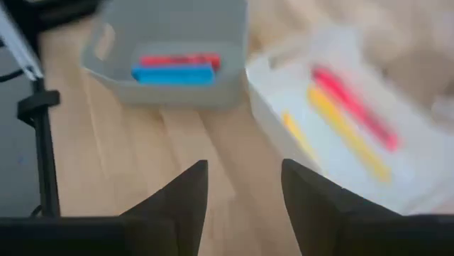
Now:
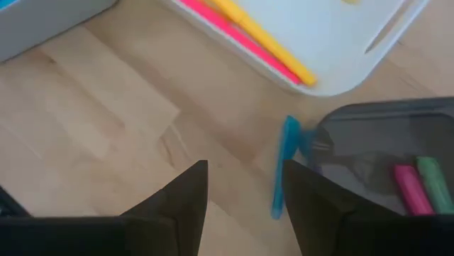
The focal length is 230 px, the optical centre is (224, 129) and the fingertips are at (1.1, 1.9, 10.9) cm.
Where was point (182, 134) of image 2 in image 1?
[229, 213]
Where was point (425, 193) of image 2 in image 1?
out of view
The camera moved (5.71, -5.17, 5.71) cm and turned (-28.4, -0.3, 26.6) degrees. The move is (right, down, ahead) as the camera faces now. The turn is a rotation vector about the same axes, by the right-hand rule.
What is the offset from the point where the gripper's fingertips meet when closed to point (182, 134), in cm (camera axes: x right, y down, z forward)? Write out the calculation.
In image 1: (229, 213)
Lens distortion: small
Without the rotation = (229, 213) rotated by (28.4, 0.3, -26.6) degrees = (240, 88)
Shift in x = 240 - 182 = 58 px
Pixels from centre = 240 - 224 = 16 px
Depth = (focal length · move right - pixels from centre · move ahead) / shift = (230 · 5.71 - 16 · 5.71) / 58 = (1313.3 - 91.36) / 58 = 1221.94 / 58 = 21.1 cm
Right of the camera = (x - centre x) · depth / focal length = (182 - 224) · 21.1 / 230 = -3.9 cm
Down from the camera = (y - centre y) · depth / focal length = (134 - 129) · 21.1 / 230 = 0.5 cm
Offset = (right, down, depth) - fingertips = (-3.9, 0.5, 21.1) - (1.1, 1.9, 10.9) = (-5.0, -1.4, 10.2) cm
Between the fingers? no
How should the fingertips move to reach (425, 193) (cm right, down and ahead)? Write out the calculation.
In image 1: out of view, so can't triangulate
Estimated depth ≈ 17.1 cm
Right of the camera ≈ 15.1 cm
Down from the camera ≈ 4.8 cm
Offset = (right, down, depth) - fingertips = (15.1, 4.8, 17.1) - (1.1, 1.9, 10.9) = (14.0, 2.9, 6.2) cm
Between the fingers? no
